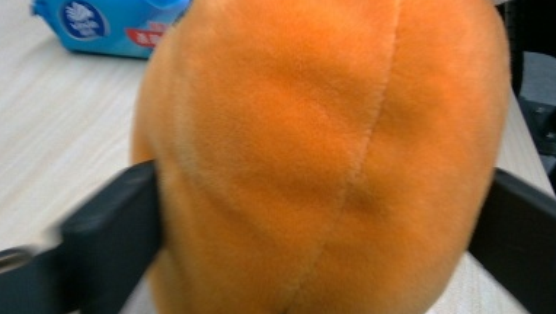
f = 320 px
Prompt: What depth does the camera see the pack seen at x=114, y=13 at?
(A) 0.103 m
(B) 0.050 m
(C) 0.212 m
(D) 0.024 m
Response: C

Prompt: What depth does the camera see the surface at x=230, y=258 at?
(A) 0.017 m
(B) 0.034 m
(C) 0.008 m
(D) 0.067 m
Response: D

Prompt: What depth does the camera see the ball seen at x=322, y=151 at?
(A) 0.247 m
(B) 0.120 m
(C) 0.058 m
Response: C

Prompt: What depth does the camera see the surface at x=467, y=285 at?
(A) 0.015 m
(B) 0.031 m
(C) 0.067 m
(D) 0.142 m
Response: D

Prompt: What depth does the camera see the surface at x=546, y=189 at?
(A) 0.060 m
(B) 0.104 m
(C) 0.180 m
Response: C

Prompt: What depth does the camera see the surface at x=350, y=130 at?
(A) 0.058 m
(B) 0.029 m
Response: A

